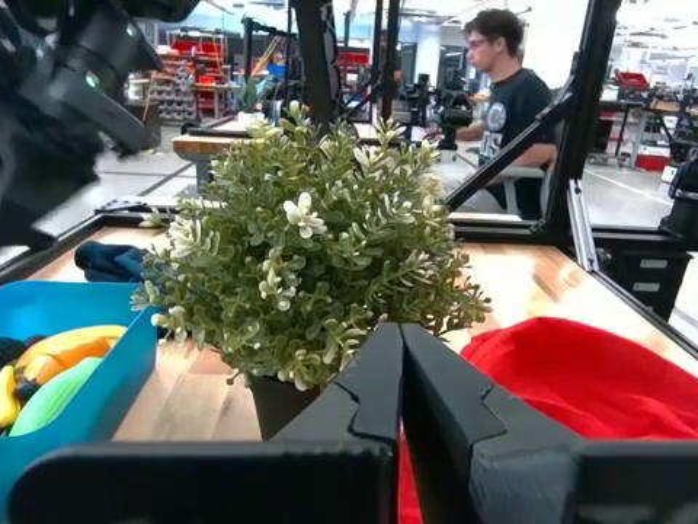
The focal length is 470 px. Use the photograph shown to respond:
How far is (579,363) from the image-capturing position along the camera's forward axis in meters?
0.41

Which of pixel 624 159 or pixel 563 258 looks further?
pixel 624 159

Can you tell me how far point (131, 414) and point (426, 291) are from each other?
0.838 feet

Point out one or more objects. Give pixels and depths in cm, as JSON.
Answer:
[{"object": "banana", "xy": [53, 347], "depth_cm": 36.3}]

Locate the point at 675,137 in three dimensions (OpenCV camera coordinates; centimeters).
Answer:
(281.8, -107.3, 394.4)

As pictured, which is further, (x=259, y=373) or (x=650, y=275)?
(x=650, y=275)

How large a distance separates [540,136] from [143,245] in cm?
60.2

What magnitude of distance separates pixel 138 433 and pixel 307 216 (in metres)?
0.23

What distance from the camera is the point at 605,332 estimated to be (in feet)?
1.35

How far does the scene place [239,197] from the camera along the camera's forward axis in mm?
234

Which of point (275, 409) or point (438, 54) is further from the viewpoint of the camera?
point (438, 54)

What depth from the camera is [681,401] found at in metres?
0.37

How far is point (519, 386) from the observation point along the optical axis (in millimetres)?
370

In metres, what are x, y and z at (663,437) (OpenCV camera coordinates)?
(0.226, 0.126, 0.326)

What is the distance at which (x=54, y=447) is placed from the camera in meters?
0.25

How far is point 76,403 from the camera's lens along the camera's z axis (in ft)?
0.89

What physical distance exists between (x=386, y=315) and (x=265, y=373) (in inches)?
2.43

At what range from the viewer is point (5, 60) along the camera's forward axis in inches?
12.35
